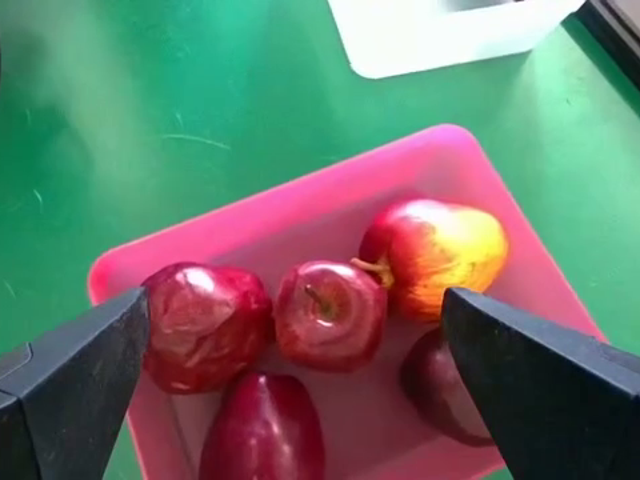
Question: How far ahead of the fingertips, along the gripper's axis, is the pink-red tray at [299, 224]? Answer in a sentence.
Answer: The forward distance from the fingertips along the gripper's pointing direction to the pink-red tray at [299, 224] is 20.1 cm.

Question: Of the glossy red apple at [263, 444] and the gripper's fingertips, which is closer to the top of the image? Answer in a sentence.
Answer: The gripper's fingertips are nearer the top of the image than the glossy red apple at [263, 444].

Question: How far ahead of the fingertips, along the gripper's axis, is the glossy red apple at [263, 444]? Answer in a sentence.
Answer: The forward distance from the fingertips along the gripper's pointing direction to the glossy red apple at [263, 444] is 7.8 cm.

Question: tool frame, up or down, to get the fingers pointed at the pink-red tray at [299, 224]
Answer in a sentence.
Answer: To aim directly at the pink-red tray at [299, 224], the end effector must shift, in its own frame, down.

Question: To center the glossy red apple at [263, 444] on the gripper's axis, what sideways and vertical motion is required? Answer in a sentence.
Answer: To center the glossy red apple at [263, 444] on the tool axis, the gripper moves 1.3 cm left and 12.4 cm down.

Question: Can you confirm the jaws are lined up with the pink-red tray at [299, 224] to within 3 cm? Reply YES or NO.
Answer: NO.

